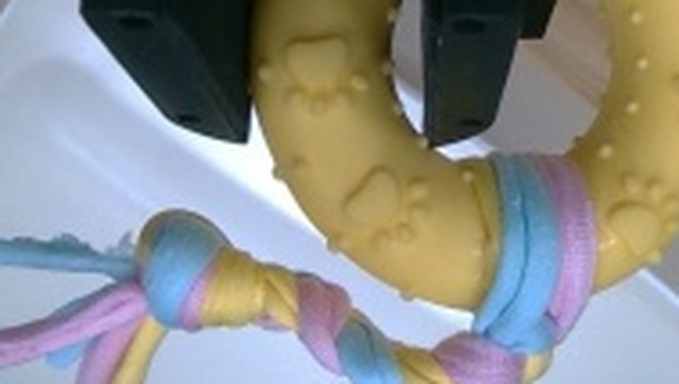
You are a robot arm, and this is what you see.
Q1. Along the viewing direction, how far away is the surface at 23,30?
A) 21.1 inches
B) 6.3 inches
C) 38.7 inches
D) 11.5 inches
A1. D

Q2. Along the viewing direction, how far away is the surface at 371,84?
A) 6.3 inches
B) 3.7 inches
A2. B

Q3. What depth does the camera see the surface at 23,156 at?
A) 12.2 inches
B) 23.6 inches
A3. A

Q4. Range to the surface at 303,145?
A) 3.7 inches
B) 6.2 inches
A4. A

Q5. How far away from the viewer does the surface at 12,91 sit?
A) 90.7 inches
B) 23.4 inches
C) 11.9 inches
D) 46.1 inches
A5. C

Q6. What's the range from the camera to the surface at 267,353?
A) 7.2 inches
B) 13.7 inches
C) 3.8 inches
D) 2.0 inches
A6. B

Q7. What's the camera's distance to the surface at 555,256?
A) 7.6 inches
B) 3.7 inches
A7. B

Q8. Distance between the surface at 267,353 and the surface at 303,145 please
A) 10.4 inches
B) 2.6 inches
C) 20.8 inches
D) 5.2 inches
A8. A

